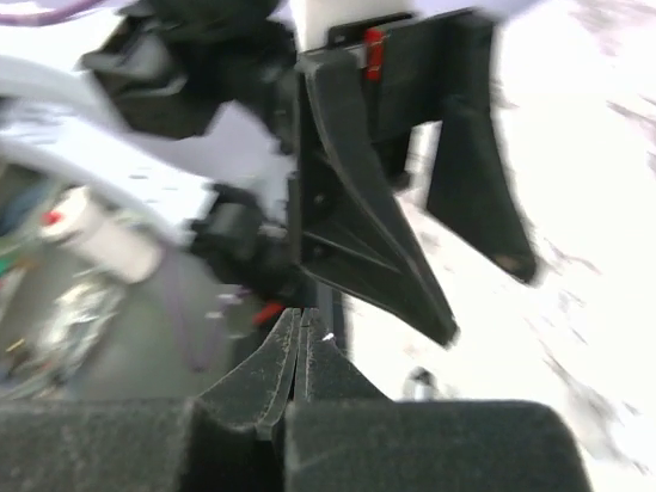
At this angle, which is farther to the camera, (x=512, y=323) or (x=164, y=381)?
(x=164, y=381)

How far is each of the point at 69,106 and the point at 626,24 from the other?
1.734ft

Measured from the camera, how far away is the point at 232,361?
0.545 m

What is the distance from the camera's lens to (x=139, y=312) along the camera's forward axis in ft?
2.453

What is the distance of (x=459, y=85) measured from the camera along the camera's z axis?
0.705 feet

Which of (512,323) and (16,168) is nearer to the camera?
(512,323)

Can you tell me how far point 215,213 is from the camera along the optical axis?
47.1cm

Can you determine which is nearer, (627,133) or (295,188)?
(295,188)

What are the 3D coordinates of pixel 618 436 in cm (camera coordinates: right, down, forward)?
(18.3, 12.0, 29.1)

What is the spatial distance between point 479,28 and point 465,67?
0.016m

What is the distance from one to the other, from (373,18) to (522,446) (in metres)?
0.196

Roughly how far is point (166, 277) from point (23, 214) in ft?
6.977

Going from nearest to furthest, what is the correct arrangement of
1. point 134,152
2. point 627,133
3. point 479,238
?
1. point 479,238
2. point 627,133
3. point 134,152

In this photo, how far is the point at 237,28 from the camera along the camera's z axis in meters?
0.234

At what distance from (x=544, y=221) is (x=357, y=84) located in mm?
299

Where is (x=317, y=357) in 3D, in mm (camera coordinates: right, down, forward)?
(-2, 24, 101)

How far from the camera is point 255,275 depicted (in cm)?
51.1

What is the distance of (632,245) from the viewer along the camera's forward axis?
355 mm

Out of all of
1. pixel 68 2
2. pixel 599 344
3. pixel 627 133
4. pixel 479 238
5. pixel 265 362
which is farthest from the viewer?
pixel 68 2

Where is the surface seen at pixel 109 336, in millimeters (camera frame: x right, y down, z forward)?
(-361, 149, 763)

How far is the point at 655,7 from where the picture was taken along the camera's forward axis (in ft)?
1.563

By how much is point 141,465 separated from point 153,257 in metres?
0.822

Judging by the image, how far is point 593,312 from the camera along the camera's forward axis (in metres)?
0.343
